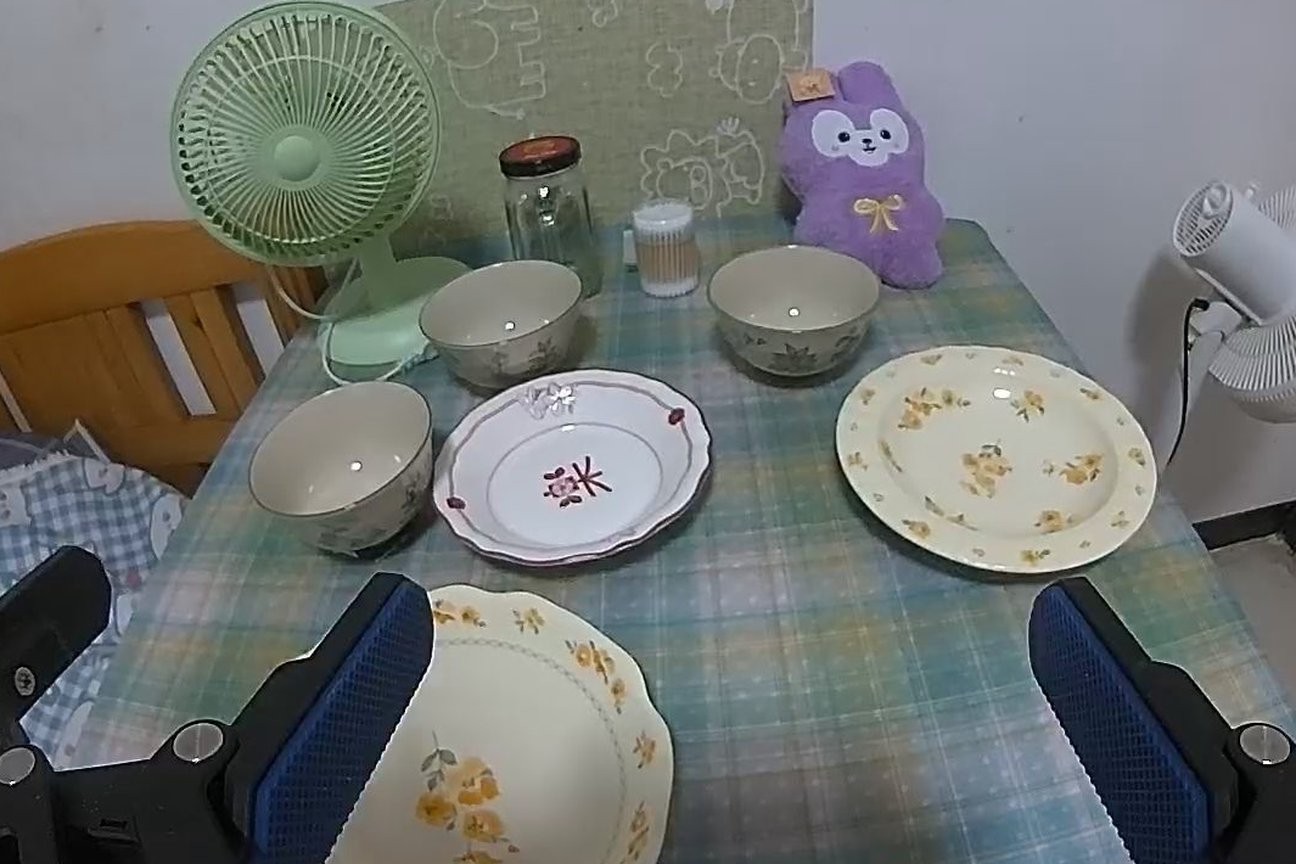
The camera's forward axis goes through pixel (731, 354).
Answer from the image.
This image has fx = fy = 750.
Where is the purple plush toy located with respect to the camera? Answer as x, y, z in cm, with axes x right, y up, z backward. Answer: [10.9, 19.8, -64.1]
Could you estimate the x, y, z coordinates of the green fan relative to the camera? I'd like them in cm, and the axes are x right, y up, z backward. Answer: [-29.8, 18.0, -44.5]
